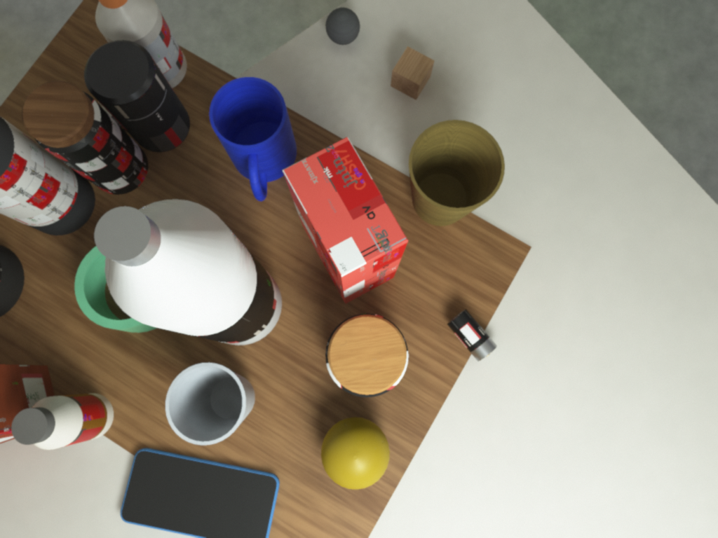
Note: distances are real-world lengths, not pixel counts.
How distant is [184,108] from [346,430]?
0.389 m

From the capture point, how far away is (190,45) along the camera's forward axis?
1.554 m

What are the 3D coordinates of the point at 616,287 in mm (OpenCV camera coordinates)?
(281, 20, 610)

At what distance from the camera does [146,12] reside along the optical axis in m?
0.547

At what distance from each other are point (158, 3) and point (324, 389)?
1425 mm

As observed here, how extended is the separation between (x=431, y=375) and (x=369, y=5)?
0.441 m

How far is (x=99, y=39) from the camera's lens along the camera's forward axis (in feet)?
2.164

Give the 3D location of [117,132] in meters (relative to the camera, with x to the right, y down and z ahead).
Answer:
(-0.235, -0.133, 0.544)

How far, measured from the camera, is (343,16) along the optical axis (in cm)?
62.4

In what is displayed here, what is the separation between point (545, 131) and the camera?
2.110 feet

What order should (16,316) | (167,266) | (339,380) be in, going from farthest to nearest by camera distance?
(16,316), (339,380), (167,266)

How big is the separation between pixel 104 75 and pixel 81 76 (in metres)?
0.164

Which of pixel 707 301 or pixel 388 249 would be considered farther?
pixel 707 301

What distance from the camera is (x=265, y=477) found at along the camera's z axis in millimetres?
563

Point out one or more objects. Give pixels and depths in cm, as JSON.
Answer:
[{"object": "mug", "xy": [252, 124], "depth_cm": 63.7}, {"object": "cup", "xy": [208, 403], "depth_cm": 57.4}]

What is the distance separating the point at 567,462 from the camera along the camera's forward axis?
1.891 ft

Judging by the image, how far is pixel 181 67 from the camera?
637 millimetres

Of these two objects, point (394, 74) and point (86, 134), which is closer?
point (86, 134)
